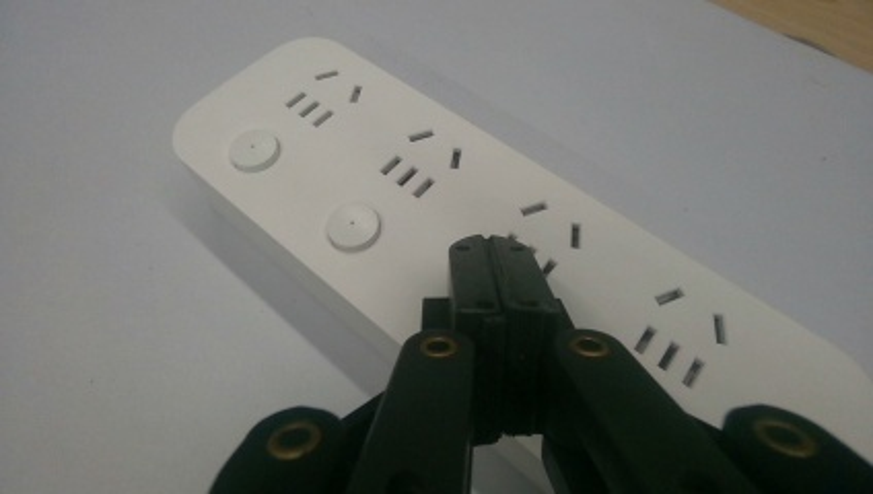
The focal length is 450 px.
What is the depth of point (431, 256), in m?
0.119
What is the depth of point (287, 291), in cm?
14.8
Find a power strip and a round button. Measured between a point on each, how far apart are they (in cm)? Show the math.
Power strip: pixel (353, 173), depth ≈ 13.1 cm
Round button: pixel (256, 145), depth ≈ 13.4 cm
Gap across the image ≈ 3.1 cm
Depth gap = 13.4 - 13.1 = 0.3 cm
Straight-line distance = √(gap across the image² + depth gap²) = √(3.1² + 0.3²) = 3.1 cm
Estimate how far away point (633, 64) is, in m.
0.198
